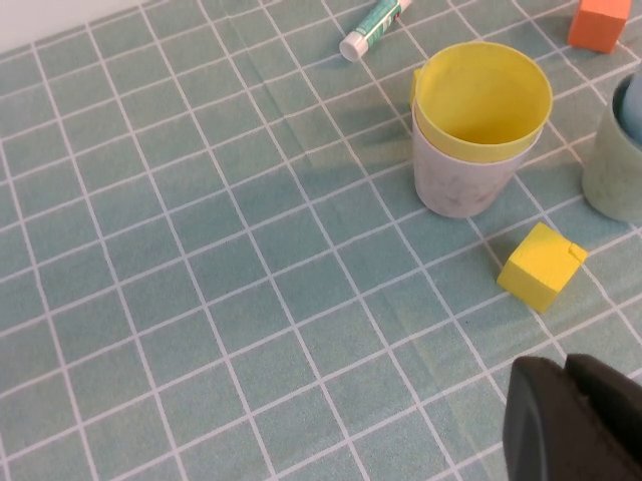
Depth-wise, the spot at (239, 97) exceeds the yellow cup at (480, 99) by 88 mm.
